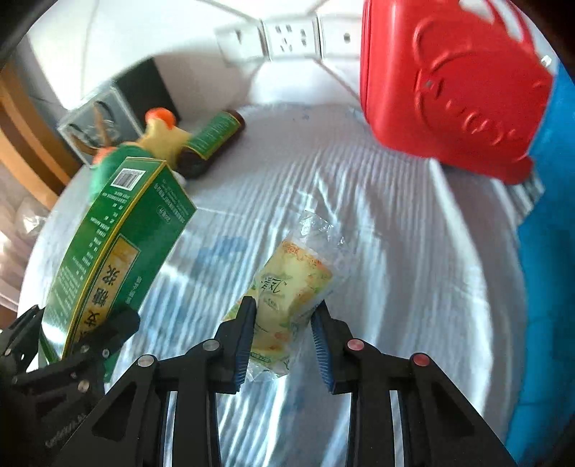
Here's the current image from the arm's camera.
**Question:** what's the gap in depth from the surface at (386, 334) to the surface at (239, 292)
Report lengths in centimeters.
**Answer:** 4.3 centimeters

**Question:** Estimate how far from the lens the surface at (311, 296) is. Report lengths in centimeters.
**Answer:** 9.8 centimeters

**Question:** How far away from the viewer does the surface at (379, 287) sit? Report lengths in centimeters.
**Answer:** 19.4 centimeters

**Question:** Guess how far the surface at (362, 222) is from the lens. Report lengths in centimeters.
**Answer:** 22.8 centimeters

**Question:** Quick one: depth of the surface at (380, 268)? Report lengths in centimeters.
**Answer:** 20.2 centimeters

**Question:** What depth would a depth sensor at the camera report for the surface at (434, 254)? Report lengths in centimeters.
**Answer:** 19.5 centimeters

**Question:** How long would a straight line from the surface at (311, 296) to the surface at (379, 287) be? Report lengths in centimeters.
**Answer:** 12.5 centimeters

